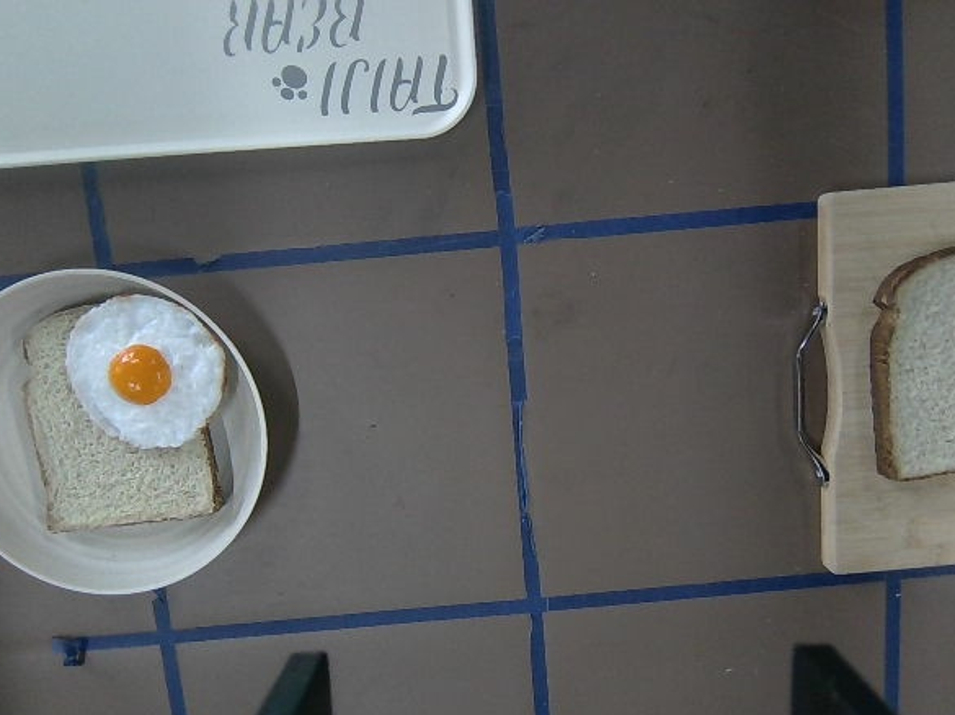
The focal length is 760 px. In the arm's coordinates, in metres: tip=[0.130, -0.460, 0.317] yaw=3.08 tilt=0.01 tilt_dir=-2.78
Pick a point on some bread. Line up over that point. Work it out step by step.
Bread: pixel (944, 338)
Spot straight below the gripper: (513, 429)
Error right in the picture ~ 0.255 m
Error up in the picture ~ 0.053 m
Picture right, in the arm's axes = (cos(yaw), sin(yaw)) = (cos(3.08), sin(3.08)) = (-0.998, 0.062)
Picture up, in the arm's axes = (-sin(yaw), cos(yaw)) = (-0.062, -0.998)
Move = error right * picture right + error up * picture up = 0.255 * (-0.998, 0.062) + 0.053 * (-0.062, -0.998) = (-0.258, -0.037) m
Goal = tip + move = (0.130, -0.460) + (-0.258, -0.037) = (-0.128, -0.497) m
Length of the move = sqrt((-0.258)**2 + (-0.037)**2) = 0.261 m
Lined up before moving (within 0.02 m)? 0.261 >= 0.02, so no
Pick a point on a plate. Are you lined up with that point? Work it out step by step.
Plate: pixel (131, 559)
Spot straight below the gripper: (513, 429)
Error right in the picture ~ -0.243 m
Error up in the picture ~ -0.075 m
Picture right, in the arm's axes = (cos(yaw), sin(yaw)) = (cos(3.08), sin(3.08)) = (-0.998, 0.062)
Picture up, in the arm's axes = (-sin(yaw), cos(yaw)) = (-0.062, -0.998)
Move = error right * picture right + error up * picture up = -0.243 * (-0.998, 0.062) + (-0.075) * (-0.062, -0.998) = (0.247, 0.060) m
Goal = tip + move = (0.130, -0.460) + (0.247, 0.060) = (0.377, -0.400) m
Length of the move = sqrt(0.247**2 + 0.060**2) = 0.254 m
Lined up (within 0.02 m)? 0.254 >= 0.02, so no
